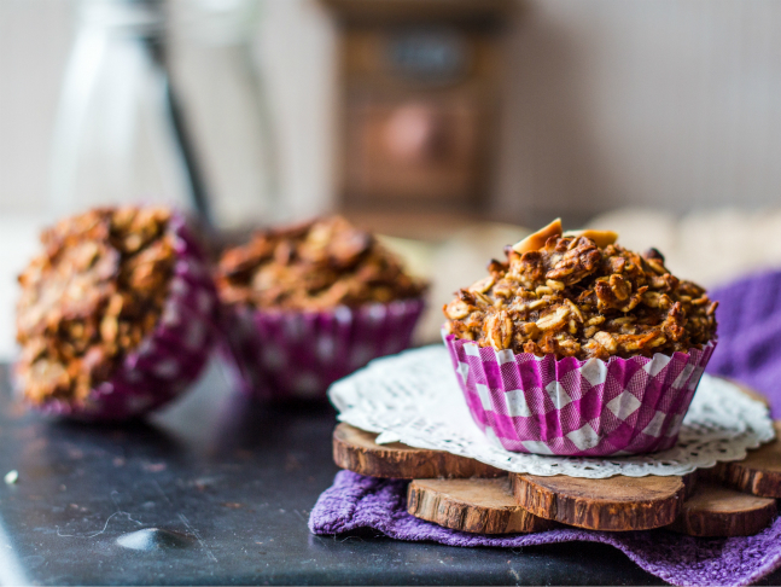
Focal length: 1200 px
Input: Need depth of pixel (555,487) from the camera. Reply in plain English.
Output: Pixel (555,487) has a depth from the camera of 29.4 cm.
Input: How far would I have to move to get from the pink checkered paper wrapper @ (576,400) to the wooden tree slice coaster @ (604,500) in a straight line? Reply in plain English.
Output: From the pink checkered paper wrapper @ (576,400) to the wooden tree slice coaster @ (604,500) it is 3.1 cm.
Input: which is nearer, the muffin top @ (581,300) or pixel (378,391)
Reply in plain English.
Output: Between pixel (378,391) and the muffin top @ (581,300), the nearer to the camera turns out to be the muffin top @ (581,300).
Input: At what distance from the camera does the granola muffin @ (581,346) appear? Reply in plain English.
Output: Seen from the camera, the granola muffin @ (581,346) lies at a depth of 30.6 cm.
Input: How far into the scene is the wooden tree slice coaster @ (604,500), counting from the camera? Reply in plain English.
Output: Measured from the camera, the wooden tree slice coaster @ (604,500) is 28.6 cm away.
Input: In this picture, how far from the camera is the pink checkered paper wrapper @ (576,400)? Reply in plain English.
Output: The camera is separated from the pink checkered paper wrapper @ (576,400) by 30.7 cm.
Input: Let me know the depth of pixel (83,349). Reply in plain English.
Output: As far as I can tell, pixel (83,349) is 38.9 cm from the camera.
